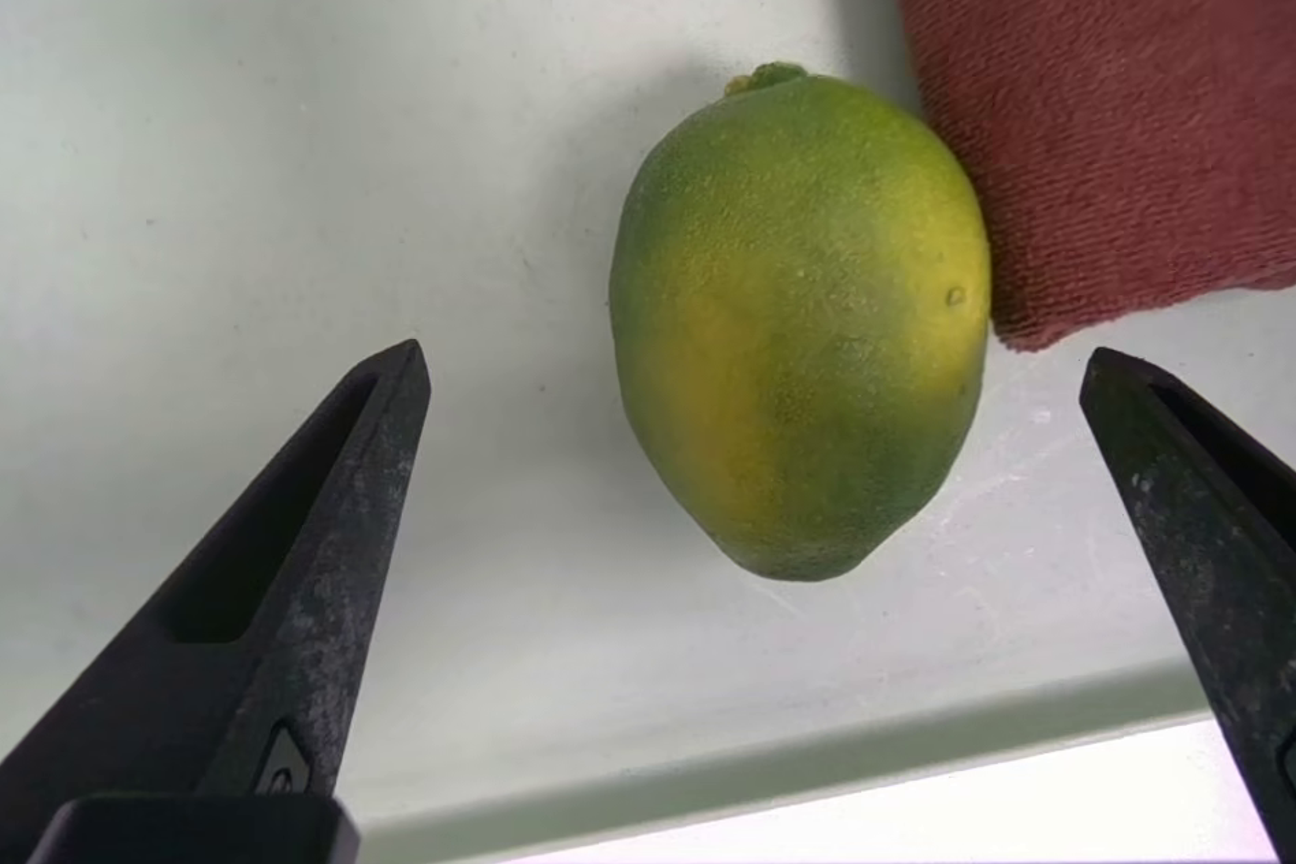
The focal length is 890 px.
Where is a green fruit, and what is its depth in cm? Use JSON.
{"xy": [799, 293], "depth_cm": 12.5}
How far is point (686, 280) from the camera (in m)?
0.13
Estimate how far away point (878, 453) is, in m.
0.13
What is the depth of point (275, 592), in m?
0.08
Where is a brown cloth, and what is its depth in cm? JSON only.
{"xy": [1175, 47], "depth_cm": 12.9}
